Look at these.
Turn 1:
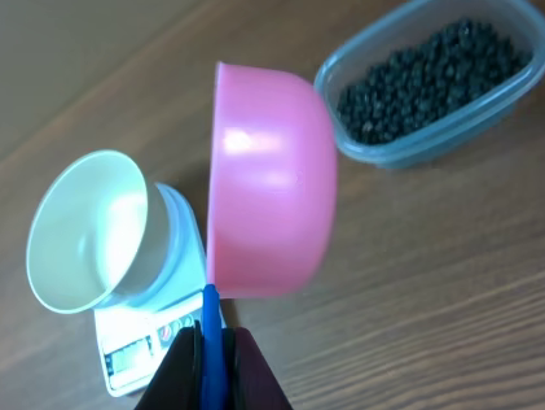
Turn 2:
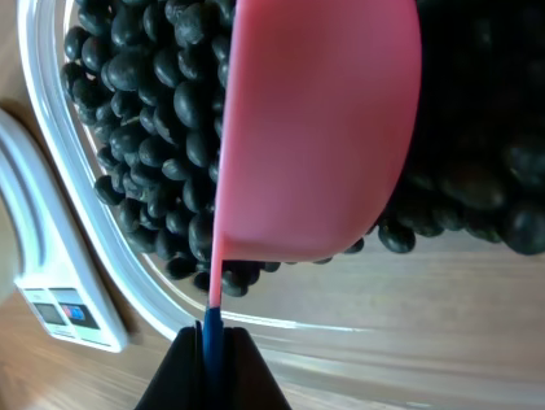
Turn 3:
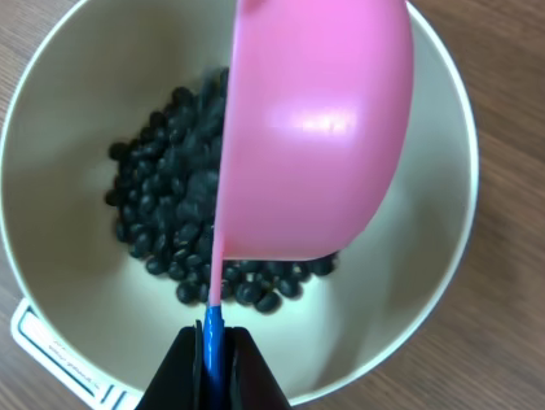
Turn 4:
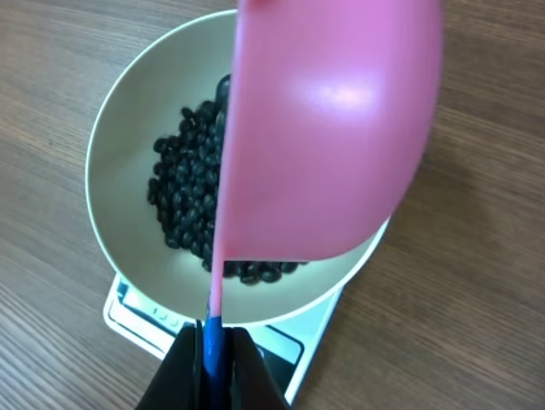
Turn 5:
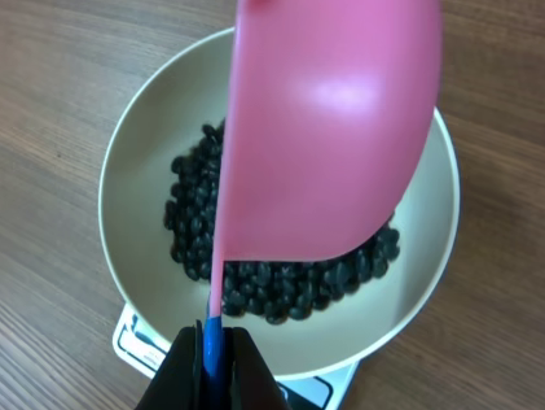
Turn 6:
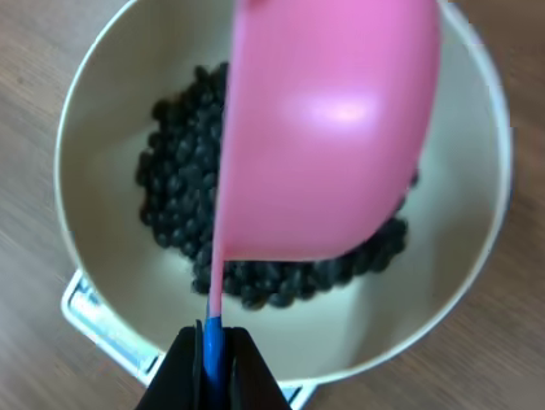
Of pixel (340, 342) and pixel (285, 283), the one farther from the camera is pixel (285, 283).
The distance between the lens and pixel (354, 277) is twenty centimetres.
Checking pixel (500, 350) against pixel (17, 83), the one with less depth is pixel (500, 350).
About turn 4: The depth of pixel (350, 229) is ten centimetres.
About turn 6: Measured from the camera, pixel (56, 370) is twenty-six centimetres away.
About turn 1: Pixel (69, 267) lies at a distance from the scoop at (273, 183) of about forty-three centimetres.
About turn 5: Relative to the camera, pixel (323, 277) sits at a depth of twenty-three centimetres.
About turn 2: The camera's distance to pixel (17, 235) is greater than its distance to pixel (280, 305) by eight centimetres.
